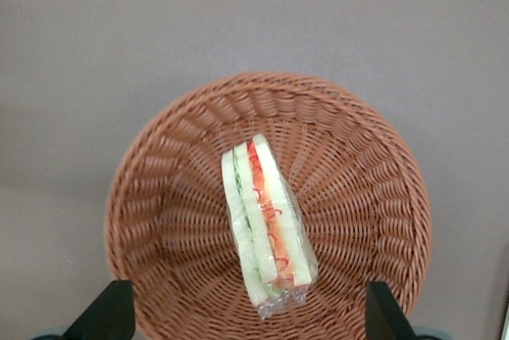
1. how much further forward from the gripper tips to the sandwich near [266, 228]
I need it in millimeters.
142 millimeters.
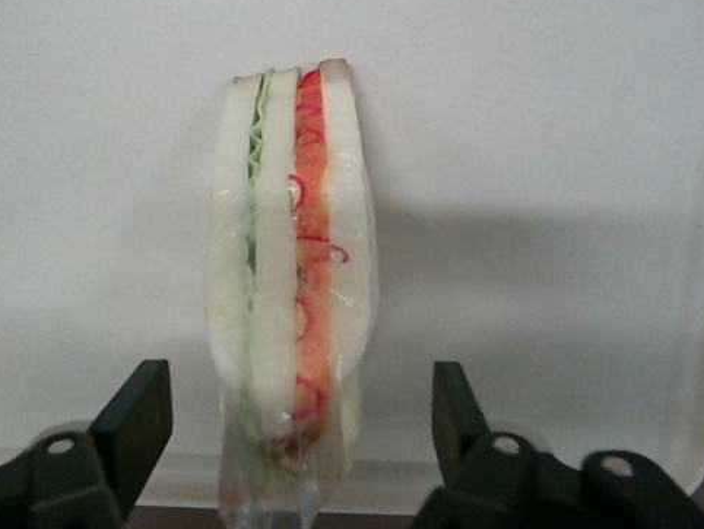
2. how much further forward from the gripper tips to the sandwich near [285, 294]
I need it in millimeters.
5 millimeters.
